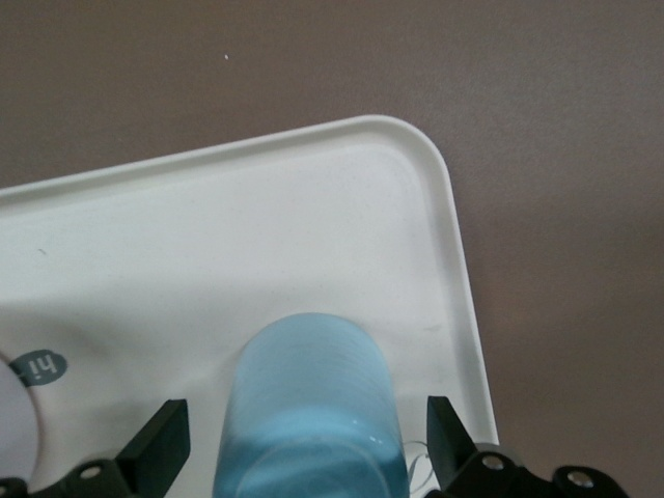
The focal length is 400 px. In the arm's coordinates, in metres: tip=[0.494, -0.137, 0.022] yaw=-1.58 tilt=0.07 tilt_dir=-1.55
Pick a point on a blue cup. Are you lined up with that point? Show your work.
Blue cup: pixel (311, 404)
Spot straight below the gripper: (309, 379)
Offset right in the image ≈ 0.001 m
Offset up in the image ≈ 0.024 m (measured in the arm's xy plane; from this camera angle, the point appears below the landing spot)
Image right, in the arm's axes = (cos(yaw), sin(yaw)) = (cos(-1.58), sin(-1.58)) = (-0.009, -1.000)
Image up, in the arm's axes = (-sin(yaw), cos(yaw)) = (1.000, -0.009)
Move = offset right * image right + offset up * image up = 0.001 * (-0.009, -1.000) + 0.024 * (1.000, -0.009) = (0.024, -0.001) m
New position = tip + move = (0.494, -0.137) + (0.024, -0.001) = (0.518, -0.138) m
Length of the move = sqrt(0.024^2 + (-0.001)^2) = 0.024 m
Lined up (within 0.02 m)? 0.024 >= 0.02, so no
